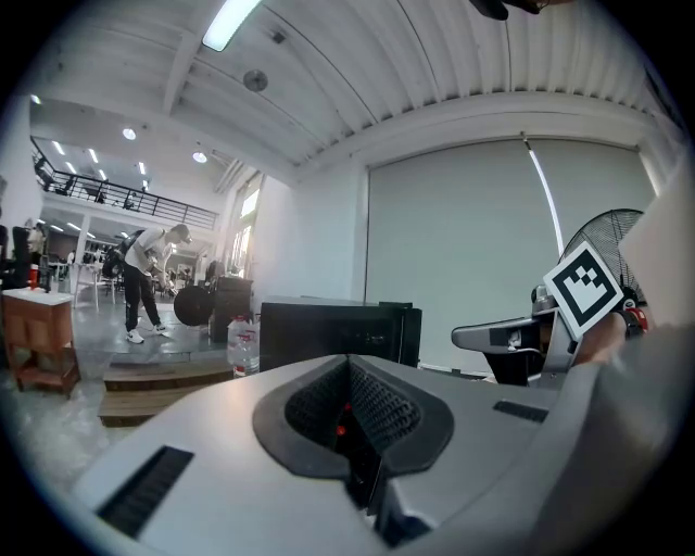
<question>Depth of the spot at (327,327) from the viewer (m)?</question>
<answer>0.40 metres</answer>
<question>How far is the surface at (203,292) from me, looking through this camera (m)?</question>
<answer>2.63 metres</answer>
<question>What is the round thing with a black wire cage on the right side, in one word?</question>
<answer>Fan</answer>
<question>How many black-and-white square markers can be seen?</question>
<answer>Just one</answer>
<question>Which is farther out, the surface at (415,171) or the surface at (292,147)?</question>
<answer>the surface at (292,147)</answer>
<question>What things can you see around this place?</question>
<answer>There is a person in a cap, a reddish-brown wooden stand, wooden steps, a black boxy object, clear plastic bottles, a fan, window blinds and a railing up above.</answer>
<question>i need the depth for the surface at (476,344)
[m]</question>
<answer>0.14 metres</answer>
